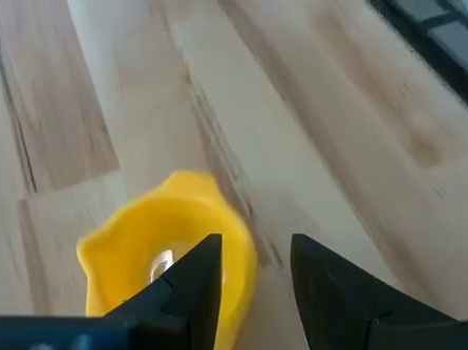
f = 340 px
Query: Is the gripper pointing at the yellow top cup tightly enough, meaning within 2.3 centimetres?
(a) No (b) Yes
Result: a
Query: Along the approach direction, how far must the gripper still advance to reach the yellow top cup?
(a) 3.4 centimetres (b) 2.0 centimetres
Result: b
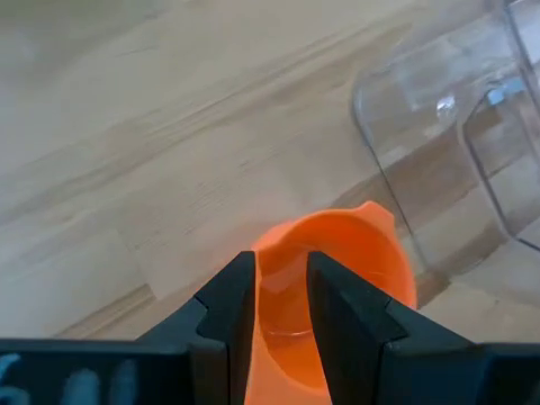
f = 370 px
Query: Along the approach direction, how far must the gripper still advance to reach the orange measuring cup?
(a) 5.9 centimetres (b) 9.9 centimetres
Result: a
